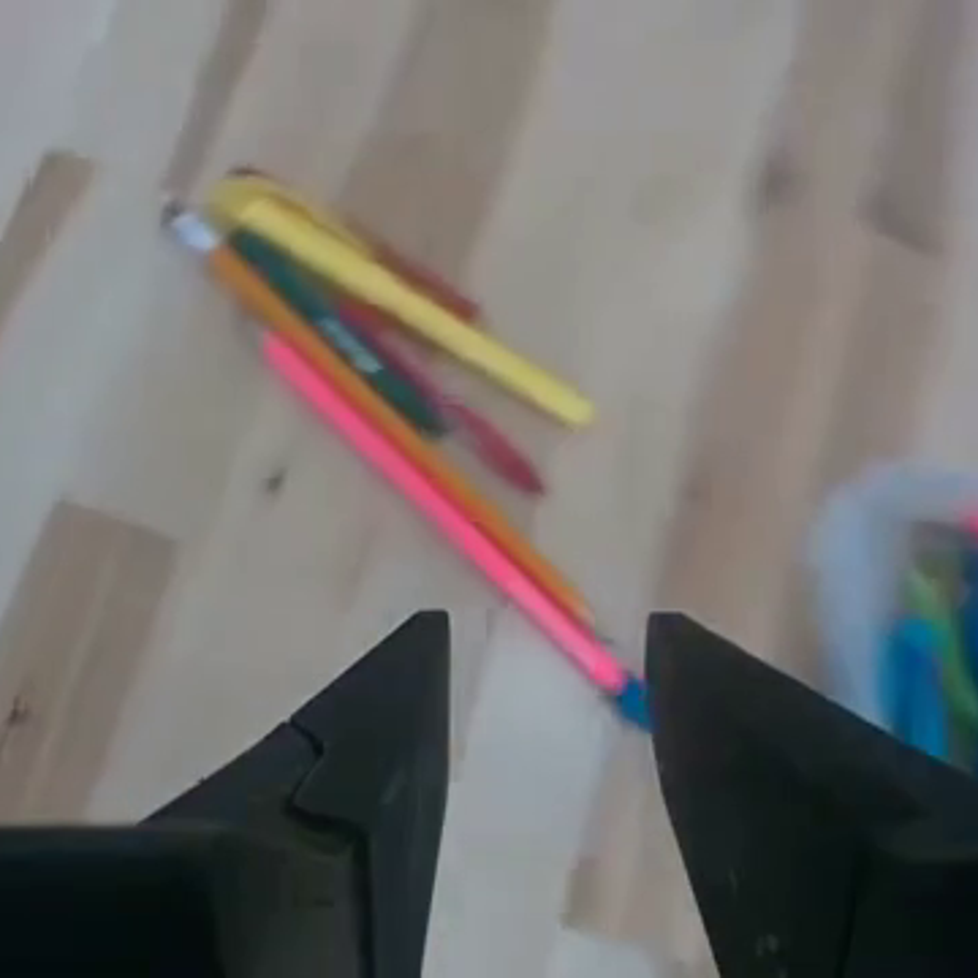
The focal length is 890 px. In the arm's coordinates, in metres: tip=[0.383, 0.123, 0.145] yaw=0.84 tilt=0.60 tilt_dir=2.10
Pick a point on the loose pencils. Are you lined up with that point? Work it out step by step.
Loose pencils: at (384, 408)
Spot straight below the gripper: (392, 666)
Error right in the picture: about -0.005 m
Error up in the picture: about 0.077 m
Picture right, in the arm's axes = (cos(yaw), sin(yaw)) = (cos(0.84), sin(0.84)) = (0.667, 0.745)
Picture up, in the arm's axes = (-sin(yaw), cos(yaw)) = (-0.745, 0.667)
Move = error right * picture right + error up * picture up = -0.005 * (0.667, 0.745) + 0.077 * (-0.745, 0.667) = (-0.061, 0.048) m
New position = tip + move = (0.383, 0.123) + (-0.061, 0.048) = (0.322, 0.171) m
Length of the move = sqrt((-0.061)^2 + 0.048^2) = 0.078 m
Lined up (within 0.02 m)? 0.078 >= 0.02, so no
